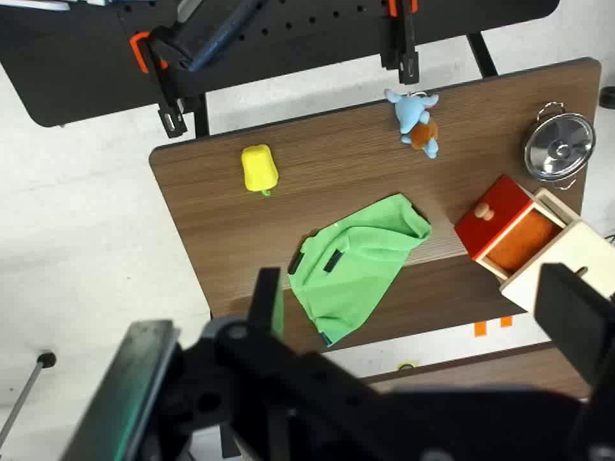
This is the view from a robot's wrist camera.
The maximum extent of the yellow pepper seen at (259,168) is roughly 70 millimeters.
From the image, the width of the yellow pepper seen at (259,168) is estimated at 47 millimeters.
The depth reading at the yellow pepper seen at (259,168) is 644 millimeters.
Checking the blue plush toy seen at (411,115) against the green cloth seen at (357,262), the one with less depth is the blue plush toy.
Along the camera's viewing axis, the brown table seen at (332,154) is 674 millimeters out.
